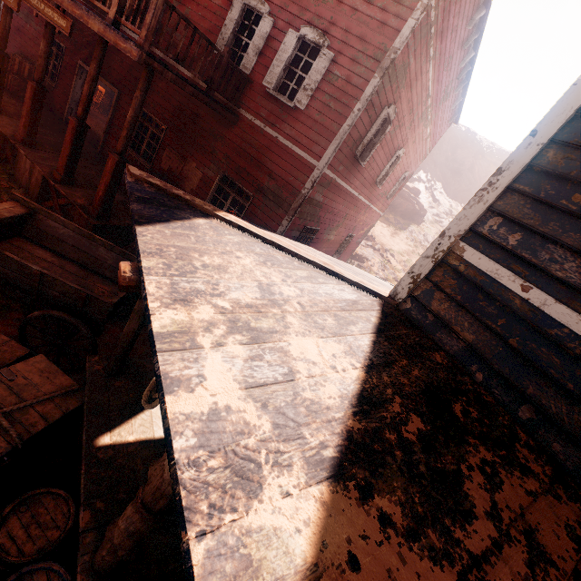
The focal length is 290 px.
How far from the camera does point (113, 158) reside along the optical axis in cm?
671

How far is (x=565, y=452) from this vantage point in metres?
1.93

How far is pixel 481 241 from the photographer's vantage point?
101 inches

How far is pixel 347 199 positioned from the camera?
1081cm

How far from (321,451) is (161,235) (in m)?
2.01

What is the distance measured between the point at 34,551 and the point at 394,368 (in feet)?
11.7

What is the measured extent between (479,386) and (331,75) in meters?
7.74

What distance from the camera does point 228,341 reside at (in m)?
1.71

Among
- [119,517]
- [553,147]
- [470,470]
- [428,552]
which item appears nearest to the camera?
[428,552]

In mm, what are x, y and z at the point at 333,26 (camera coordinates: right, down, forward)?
(1034, -6326, 6969)

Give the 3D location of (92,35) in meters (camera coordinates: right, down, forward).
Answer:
(-6.99, -8.97, 10.23)

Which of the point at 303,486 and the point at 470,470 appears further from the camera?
the point at 470,470

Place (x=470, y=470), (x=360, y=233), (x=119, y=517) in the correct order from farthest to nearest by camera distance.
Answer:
(x=360, y=233) → (x=119, y=517) → (x=470, y=470)

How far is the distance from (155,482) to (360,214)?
1369 centimetres

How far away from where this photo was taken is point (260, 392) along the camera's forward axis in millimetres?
1493

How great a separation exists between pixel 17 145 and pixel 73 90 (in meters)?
4.63

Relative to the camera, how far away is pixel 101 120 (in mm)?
14555

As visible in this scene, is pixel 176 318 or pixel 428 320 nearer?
pixel 176 318

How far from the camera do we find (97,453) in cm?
337

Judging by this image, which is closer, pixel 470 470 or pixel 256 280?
pixel 470 470

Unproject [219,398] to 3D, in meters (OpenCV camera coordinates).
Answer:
(-0.34, 0.51, 1.38)

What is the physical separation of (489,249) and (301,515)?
249 cm

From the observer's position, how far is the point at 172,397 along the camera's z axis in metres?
1.30
